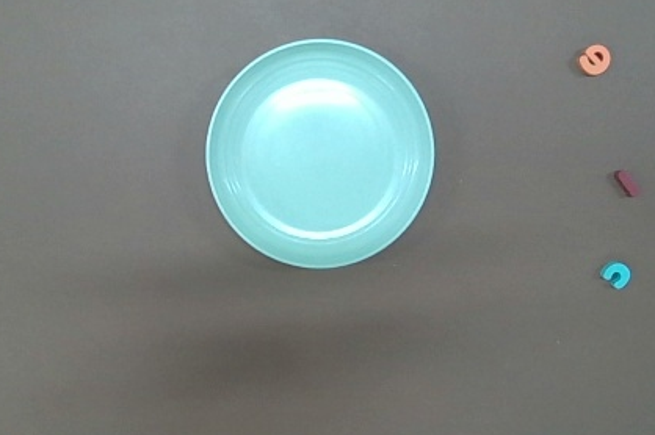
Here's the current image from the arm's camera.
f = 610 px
Prompt: i wonder if the green plate is wider than 50 cm
Reply YES or NO.
Response: NO.

